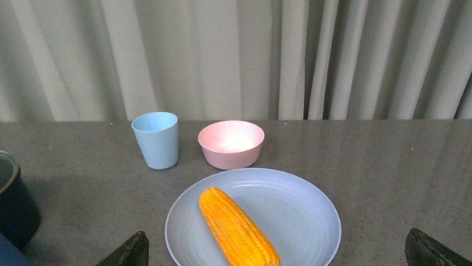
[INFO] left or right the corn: Left.
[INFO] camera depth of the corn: 0.339 meters.
